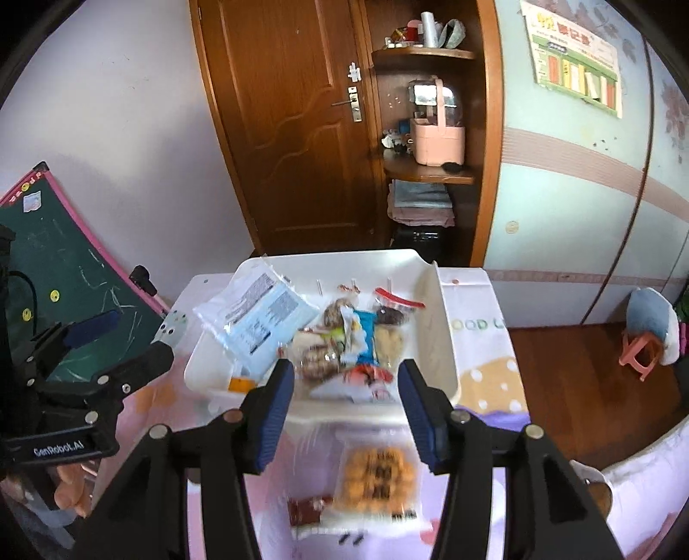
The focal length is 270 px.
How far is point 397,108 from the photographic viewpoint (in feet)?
3.373

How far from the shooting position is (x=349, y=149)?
123.5cm

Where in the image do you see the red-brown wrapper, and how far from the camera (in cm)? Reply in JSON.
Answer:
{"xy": [310, 508], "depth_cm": 21.3}

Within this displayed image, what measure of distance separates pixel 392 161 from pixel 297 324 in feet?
2.560

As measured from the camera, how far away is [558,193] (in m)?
0.615

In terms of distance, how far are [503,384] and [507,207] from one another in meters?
0.659

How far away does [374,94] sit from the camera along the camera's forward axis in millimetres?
995

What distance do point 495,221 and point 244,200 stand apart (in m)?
1.430

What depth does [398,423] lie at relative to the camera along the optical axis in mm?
259

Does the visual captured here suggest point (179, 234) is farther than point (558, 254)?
Yes

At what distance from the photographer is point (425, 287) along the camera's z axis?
0.409 m

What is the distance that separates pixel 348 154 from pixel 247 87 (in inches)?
27.57

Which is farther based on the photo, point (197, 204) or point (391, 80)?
point (197, 204)

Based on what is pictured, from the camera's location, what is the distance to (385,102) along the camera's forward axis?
101.4 centimetres

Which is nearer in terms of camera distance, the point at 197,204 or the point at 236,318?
the point at 236,318

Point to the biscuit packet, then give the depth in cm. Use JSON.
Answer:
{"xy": [377, 477], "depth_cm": 21.1}

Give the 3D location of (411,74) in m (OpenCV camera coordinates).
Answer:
(0.309, -1.048, 0.881)

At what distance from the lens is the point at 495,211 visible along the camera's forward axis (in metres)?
0.725

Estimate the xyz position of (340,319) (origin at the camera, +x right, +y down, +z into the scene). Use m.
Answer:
(-0.007, 0.033, 0.380)
